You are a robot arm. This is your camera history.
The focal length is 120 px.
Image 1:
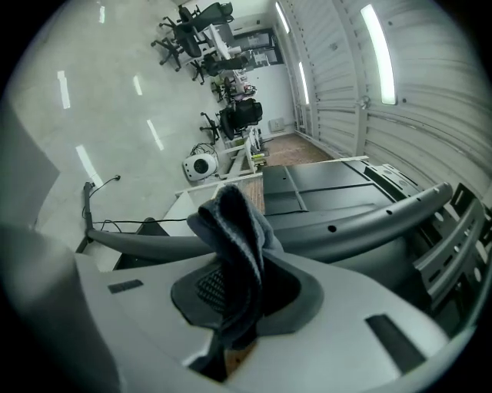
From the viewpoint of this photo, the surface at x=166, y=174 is 1.1 meters away.
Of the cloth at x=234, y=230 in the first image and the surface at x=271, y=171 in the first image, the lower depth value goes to the cloth at x=234, y=230 in the first image.
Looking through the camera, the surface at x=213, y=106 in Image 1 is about 2.6 meters away.
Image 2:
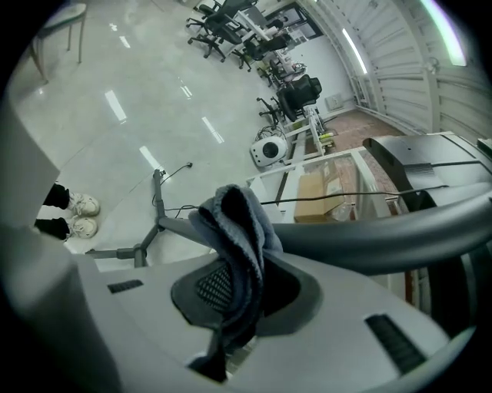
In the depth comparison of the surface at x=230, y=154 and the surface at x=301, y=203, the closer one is the surface at x=301, y=203.
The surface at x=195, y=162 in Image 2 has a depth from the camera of 0.9 meters.
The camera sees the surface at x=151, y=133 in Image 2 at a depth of 0.7 meters.
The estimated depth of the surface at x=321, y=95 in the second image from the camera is 2.9 meters.
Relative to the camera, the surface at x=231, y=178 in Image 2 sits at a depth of 1.1 meters.
